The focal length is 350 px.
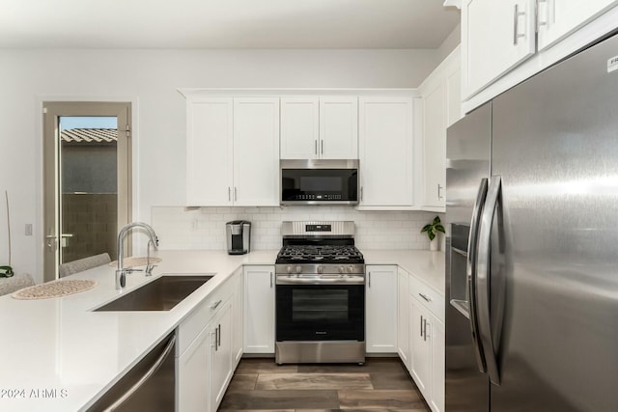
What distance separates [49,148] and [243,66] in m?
2.13

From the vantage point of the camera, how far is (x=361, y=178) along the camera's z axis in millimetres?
3201

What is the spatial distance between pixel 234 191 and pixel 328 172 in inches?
34.9

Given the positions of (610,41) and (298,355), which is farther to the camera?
(298,355)

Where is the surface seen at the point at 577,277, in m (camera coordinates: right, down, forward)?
(0.62, 0.17, 0.80)

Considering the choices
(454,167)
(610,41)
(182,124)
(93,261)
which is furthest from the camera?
(182,124)

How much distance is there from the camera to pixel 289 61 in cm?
350

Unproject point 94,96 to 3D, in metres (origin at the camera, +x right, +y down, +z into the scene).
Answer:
(-2.17, -1.10, 3.50)

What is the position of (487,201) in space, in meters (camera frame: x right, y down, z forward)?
(0.58, -0.02, 1.13)

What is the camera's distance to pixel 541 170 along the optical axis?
931 millimetres

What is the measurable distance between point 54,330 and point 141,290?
0.77m

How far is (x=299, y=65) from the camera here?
11.5ft

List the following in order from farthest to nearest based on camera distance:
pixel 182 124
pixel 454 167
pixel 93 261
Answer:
pixel 182 124 > pixel 93 261 > pixel 454 167

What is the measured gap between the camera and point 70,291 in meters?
1.87

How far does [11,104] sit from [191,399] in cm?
362

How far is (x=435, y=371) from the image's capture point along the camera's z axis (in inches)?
81.7

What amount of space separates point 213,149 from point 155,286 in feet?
4.51

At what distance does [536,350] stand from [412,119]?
256cm

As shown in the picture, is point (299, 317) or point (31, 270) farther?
point (31, 270)

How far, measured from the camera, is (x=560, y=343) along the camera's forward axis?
0.86m

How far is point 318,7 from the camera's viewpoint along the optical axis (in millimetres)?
2707

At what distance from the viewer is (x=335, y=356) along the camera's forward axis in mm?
2865

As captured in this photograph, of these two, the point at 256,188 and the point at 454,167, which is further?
the point at 256,188
